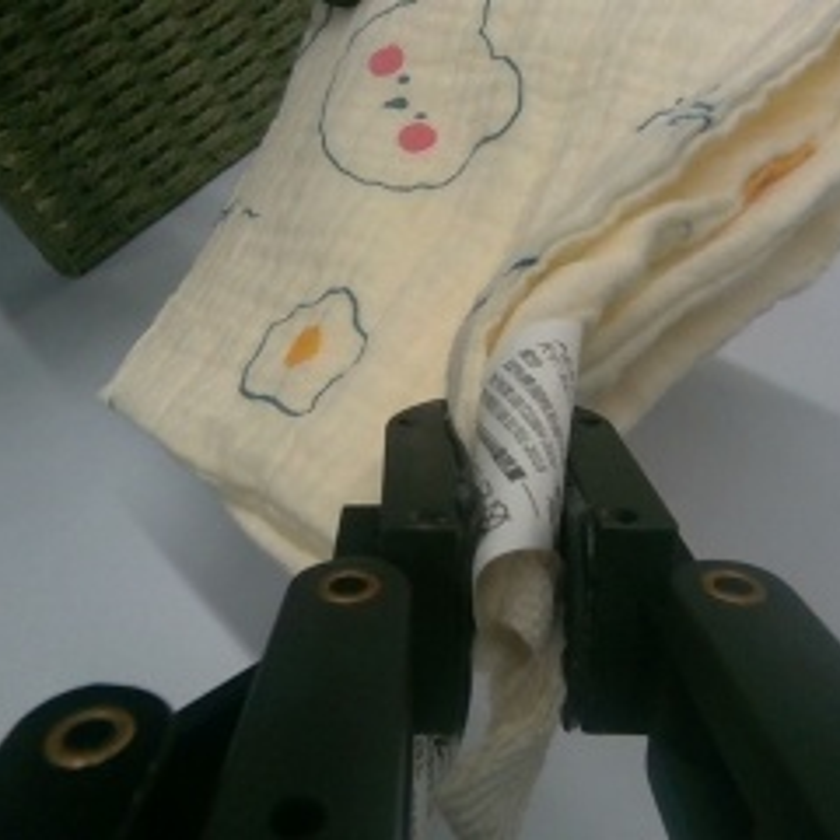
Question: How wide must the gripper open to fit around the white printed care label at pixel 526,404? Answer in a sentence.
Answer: The estimated width of the white printed care label at pixel 526,404 is 0.010 meters.

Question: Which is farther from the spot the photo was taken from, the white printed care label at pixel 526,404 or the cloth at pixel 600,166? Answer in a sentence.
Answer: Of the pair the white printed care label at pixel 526,404 and the cloth at pixel 600,166, the one farther out is the cloth.

